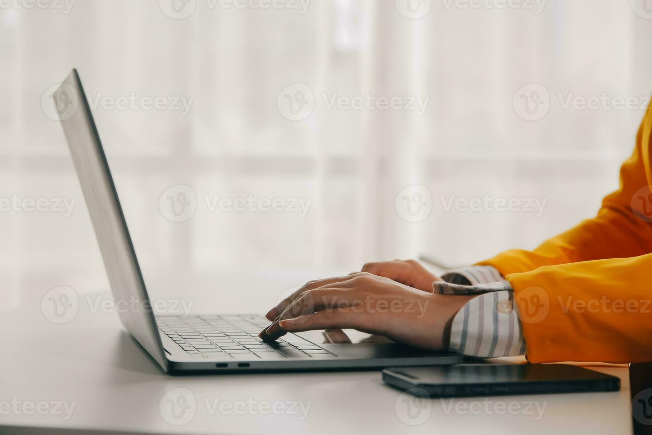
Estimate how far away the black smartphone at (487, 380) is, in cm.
99.3
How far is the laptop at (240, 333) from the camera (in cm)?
106.3
